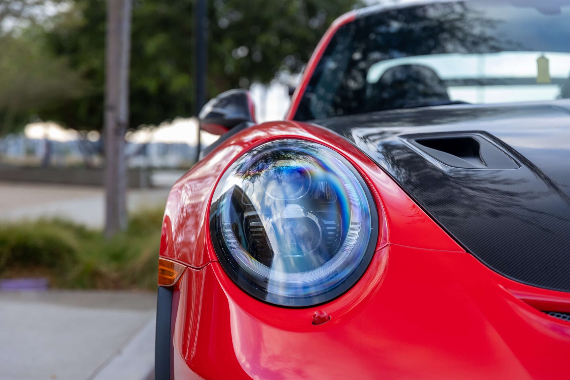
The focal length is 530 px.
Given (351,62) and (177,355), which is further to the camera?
(351,62)

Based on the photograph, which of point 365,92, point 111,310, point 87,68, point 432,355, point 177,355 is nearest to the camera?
point 432,355

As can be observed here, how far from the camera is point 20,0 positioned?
9938 millimetres

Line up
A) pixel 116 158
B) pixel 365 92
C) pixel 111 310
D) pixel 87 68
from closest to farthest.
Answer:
pixel 365 92, pixel 111 310, pixel 116 158, pixel 87 68

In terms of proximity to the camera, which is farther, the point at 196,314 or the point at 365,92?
the point at 365,92

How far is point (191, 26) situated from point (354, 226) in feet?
41.5

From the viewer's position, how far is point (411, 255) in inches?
39.6

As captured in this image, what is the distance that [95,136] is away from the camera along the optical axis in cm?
3491

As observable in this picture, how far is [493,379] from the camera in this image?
88 centimetres

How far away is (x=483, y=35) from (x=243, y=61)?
11.7 metres

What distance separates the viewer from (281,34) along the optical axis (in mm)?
13039

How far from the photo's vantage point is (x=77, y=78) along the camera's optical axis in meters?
21.8

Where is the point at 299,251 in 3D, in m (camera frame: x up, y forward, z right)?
(-0.12, 1.06, 0.03)

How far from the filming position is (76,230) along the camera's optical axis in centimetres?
610

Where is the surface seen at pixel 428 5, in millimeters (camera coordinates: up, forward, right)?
(858, 2467, 671)

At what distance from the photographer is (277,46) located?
13086 mm

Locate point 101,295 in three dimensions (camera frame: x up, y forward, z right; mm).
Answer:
(-837, 4207, -1461)

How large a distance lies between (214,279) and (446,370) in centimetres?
46

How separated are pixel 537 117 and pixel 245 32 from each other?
12189 mm

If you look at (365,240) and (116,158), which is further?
(116,158)

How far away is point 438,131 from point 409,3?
143 centimetres

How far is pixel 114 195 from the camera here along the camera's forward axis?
6004 millimetres

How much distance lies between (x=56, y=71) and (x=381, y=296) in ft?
74.4
